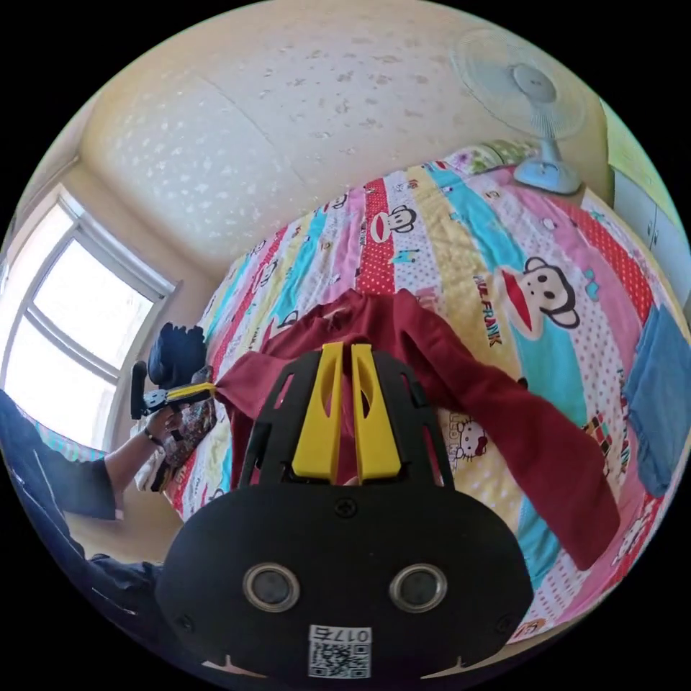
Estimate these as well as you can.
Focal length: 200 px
Query: Camera-to-spot at [440, 279] range (centimeters)? No need to be exact. Say it as you would aloud.
Result: thirty-nine centimetres
Query: How far into the scene is the spot at [289, 250], counting from the camera (centimeters)? No need to be exact. Say it as you would aloud.
Result: ninety-one centimetres
Query: Determine whether the spot at [414, 261] is positioned farther from the camera than the spot at [295, 190].
Result: no
Query: Please tell me the depth of the spot at [509, 256] as seen from the camera. Report lengths in centimeters. No need to be exact. Say it as you would aloud.
Result: thirty-three centimetres
Query: Depth reading at the spot at [473, 447] (centimeters)? No need to be exact. Say it as you would aloud.
Result: twenty-three centimetres
